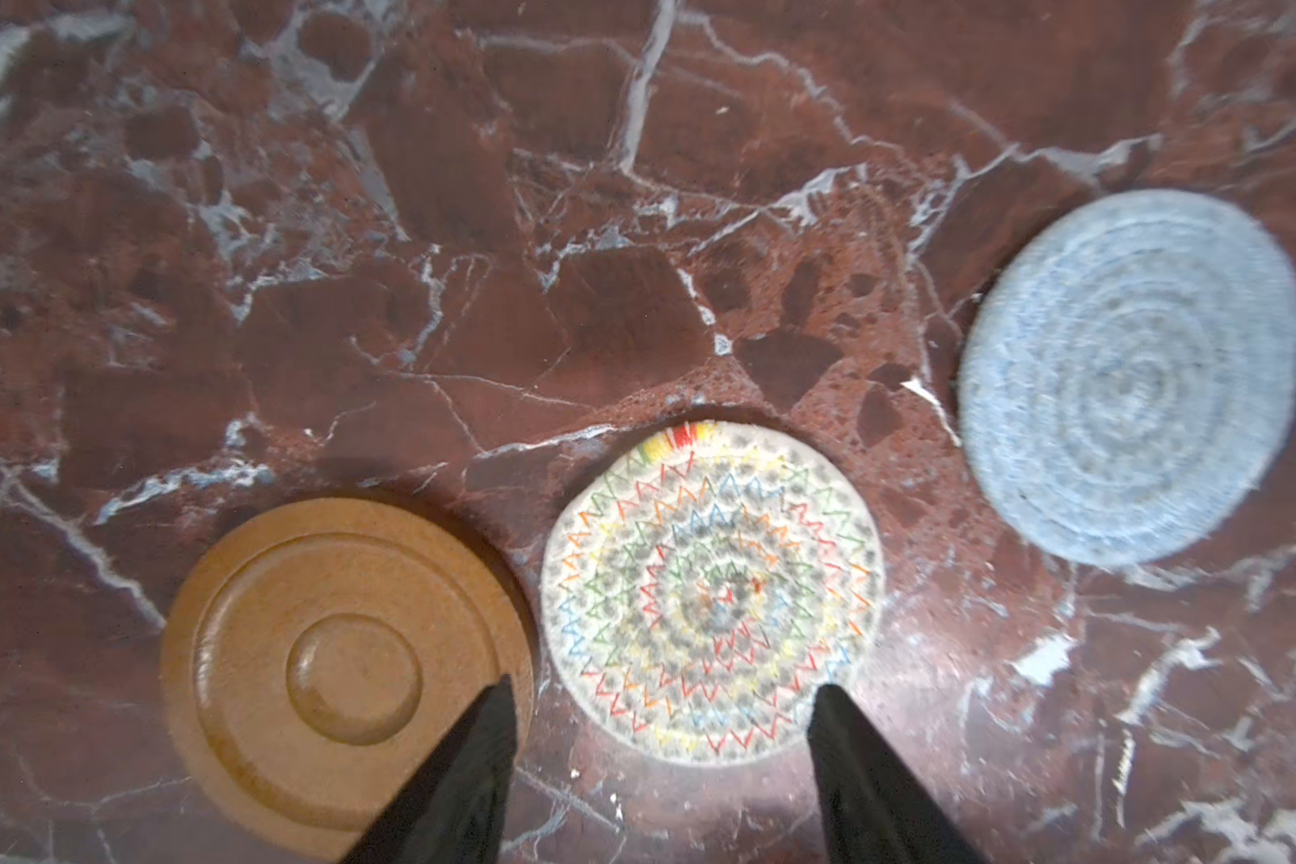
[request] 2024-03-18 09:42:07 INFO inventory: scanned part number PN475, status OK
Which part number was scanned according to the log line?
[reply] PN475
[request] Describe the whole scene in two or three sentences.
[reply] Three round, coaster-like discs lie on a reddish-brown marbled surface with white and grey veins. One is brown and smooth, one is cream with colourful zigzag stitching, and one is pale blue with a spiral texture. Two dark gripper fingers reach in from the bottom edge.
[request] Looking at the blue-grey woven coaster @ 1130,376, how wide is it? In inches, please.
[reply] 4.4 inches
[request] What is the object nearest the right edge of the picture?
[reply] a pale blue woven coaster
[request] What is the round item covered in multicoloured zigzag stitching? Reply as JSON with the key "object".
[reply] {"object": "coaster"}
